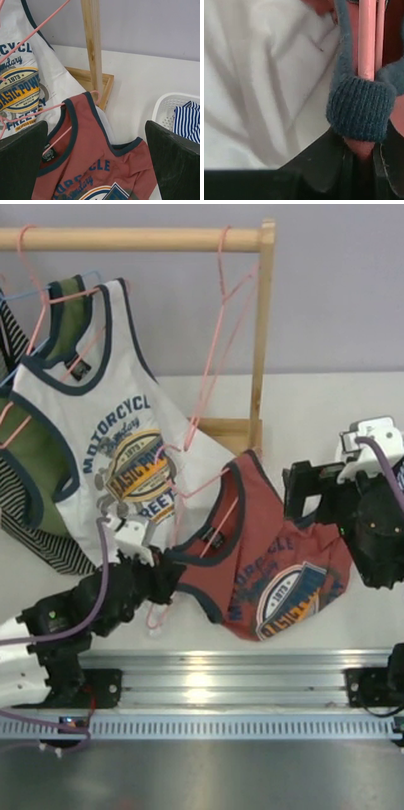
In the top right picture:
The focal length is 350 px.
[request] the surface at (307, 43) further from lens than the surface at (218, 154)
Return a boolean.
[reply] True
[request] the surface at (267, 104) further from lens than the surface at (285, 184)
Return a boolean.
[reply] True
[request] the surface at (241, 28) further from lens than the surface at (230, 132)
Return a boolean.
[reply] True
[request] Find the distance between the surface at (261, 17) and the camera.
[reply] 0.290 meters.
